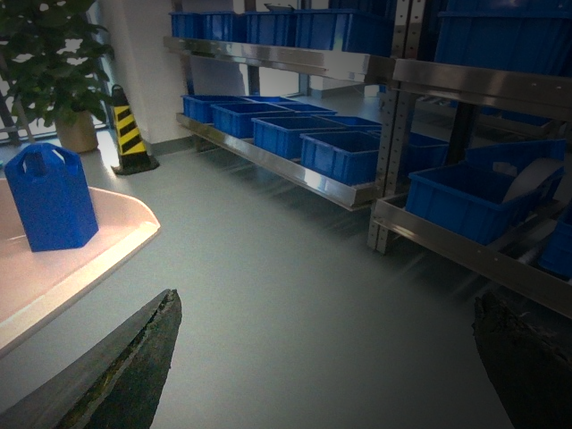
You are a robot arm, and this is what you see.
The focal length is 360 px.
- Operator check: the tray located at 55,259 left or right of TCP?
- Left
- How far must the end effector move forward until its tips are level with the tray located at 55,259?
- About 15.5 cm
